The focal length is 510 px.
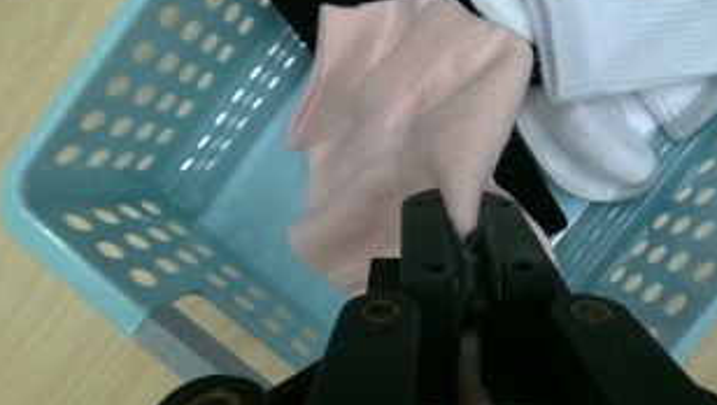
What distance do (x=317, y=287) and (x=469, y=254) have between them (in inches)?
6.34

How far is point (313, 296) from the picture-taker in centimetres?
24.9

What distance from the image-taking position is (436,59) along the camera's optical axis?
140 millimetres

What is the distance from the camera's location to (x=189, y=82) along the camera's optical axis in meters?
0.220

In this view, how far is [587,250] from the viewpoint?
0.756 ft

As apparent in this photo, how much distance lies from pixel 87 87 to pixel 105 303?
0.233ft

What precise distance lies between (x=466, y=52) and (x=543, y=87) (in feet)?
0.290

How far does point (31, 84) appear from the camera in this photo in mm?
263

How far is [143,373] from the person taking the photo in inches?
10.40

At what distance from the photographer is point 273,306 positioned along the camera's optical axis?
0.758 ft

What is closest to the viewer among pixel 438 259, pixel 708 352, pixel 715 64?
pixel 438 259

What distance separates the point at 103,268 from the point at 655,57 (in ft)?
0.742

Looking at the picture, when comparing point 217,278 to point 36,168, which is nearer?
point 36,168

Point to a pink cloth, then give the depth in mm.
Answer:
[396, 112], 143 mm

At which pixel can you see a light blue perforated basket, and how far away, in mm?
(105, 178), 217 mm

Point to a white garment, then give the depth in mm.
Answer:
(641,22), 197 mm

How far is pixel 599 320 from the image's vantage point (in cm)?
6.8

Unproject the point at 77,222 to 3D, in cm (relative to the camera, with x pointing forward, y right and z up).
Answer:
(18.9, -9.8, -0.7)

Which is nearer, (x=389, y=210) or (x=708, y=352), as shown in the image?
(x=389, y=210)

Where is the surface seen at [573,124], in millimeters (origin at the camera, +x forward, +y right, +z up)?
(208, 92, 33)
